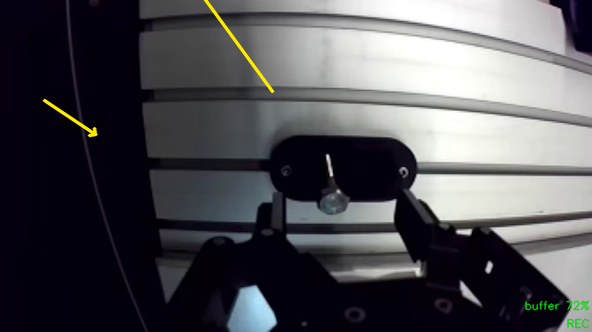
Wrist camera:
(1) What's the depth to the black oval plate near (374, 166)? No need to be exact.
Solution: That's 23 cm.
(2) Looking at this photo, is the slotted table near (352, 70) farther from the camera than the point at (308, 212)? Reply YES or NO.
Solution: NO
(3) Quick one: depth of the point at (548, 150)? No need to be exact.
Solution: The depth is 23 cm.
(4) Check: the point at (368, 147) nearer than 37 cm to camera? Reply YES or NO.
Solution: YES
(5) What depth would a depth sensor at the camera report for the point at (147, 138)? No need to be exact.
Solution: It's about 23 cm away.
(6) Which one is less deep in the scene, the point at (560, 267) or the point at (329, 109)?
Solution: The closer one is the point at (329, 109).
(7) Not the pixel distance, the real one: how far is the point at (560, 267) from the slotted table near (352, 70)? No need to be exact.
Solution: Looks like 31 cm.
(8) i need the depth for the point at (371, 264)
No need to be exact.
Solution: About 25 cm.
